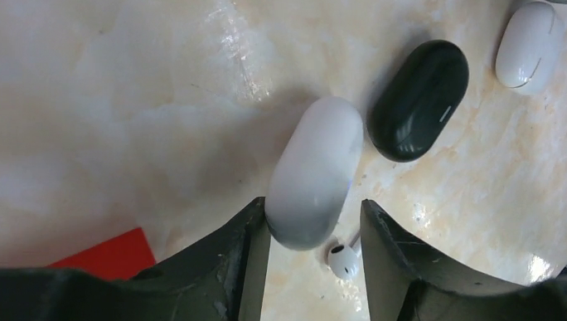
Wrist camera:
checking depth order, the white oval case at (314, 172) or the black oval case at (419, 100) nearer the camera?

the white oval case

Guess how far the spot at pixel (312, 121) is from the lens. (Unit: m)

0.134m

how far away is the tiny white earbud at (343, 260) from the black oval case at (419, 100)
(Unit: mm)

89mm

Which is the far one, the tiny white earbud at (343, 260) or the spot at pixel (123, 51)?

the tiny white earbud at (343, 260)

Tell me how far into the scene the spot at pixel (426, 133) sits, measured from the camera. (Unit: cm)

17.0cm

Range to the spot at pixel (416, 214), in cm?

22.1cm

